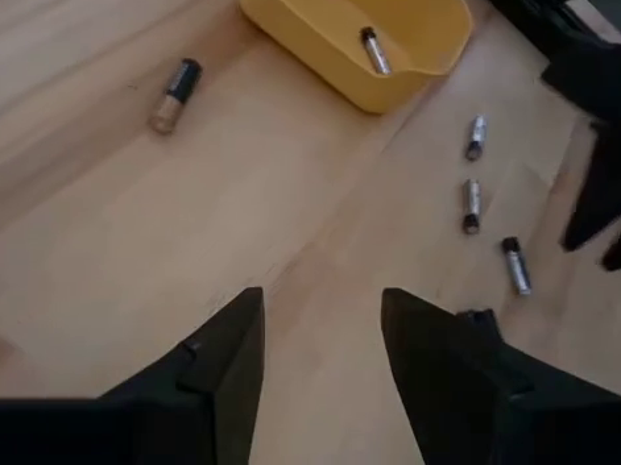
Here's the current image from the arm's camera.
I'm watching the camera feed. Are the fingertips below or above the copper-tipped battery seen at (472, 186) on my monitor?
below
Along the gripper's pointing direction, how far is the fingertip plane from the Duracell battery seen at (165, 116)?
roughly 14.8 cm
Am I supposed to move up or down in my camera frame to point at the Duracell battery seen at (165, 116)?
up
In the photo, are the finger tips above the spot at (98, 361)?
yes
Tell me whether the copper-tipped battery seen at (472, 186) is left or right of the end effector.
right
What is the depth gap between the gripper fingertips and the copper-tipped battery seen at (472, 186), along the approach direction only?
roughly 21.6 cm
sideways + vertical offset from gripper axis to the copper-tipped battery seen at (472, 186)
13.1 cm right, 2.2 cm down
